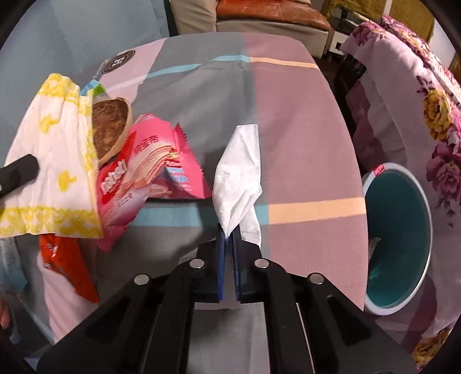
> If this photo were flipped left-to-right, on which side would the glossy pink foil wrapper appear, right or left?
Right.
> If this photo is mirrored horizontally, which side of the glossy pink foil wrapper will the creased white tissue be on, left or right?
Left.
